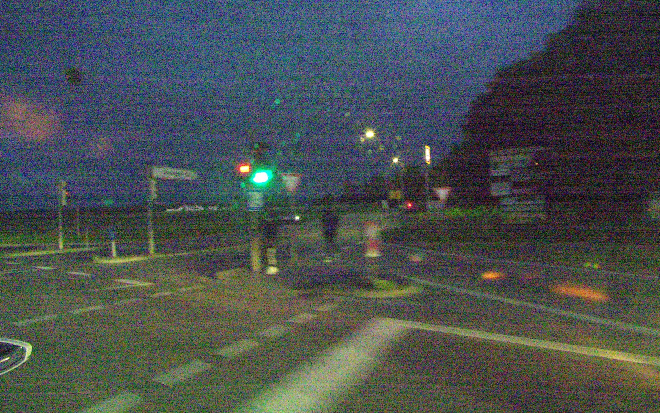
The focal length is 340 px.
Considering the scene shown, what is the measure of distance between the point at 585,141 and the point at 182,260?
66.5 feet

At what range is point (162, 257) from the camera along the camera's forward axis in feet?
46.2

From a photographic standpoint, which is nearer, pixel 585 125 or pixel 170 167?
pixel 170 167

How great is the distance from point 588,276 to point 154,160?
15.9 meters

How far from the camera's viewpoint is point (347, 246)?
17.0 meters

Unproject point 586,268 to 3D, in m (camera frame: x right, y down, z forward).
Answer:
(7.20, 1.50, 9.50)

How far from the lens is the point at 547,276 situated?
325 inches

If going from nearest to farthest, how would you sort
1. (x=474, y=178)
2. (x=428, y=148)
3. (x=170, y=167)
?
1. (x=170, y=167)
2. (x=474, y=178)
3. (x=428, y=148)

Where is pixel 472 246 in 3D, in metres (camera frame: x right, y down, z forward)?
(6.26, 1.40, 14.84)

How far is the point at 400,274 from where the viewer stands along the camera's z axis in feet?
29.4

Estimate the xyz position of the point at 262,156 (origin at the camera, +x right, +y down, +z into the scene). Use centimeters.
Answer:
(-189, -150, 935)

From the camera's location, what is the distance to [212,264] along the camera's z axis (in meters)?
11.7

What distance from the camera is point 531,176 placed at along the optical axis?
22018 millimetres

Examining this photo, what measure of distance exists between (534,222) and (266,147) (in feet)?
53.4

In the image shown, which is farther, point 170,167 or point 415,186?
point 415,186

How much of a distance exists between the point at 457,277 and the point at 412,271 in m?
1.40

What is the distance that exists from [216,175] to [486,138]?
63.6 feet

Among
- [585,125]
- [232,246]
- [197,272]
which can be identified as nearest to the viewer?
[197,272]

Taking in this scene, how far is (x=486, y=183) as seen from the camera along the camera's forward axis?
25033 millimetres

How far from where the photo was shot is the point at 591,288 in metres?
6.87

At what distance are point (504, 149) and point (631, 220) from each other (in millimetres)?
8398

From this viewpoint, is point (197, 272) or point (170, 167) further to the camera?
point (170, 167)

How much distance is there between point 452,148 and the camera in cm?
2795
